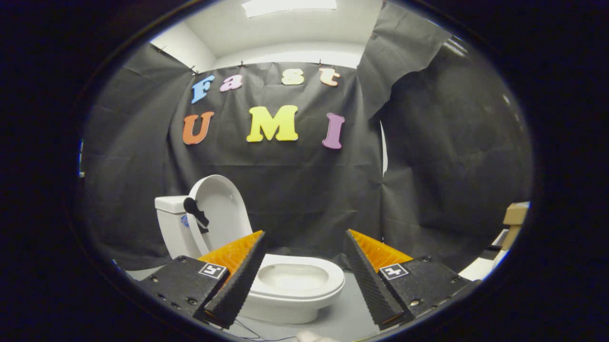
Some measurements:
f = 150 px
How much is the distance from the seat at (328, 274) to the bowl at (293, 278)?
About 14.9 cm.
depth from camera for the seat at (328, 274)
About 46.1 cm.
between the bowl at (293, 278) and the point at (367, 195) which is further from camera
The point at (367, 195).
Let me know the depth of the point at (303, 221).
About 116.6 cm.
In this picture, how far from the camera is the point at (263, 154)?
About 110.8 cm.
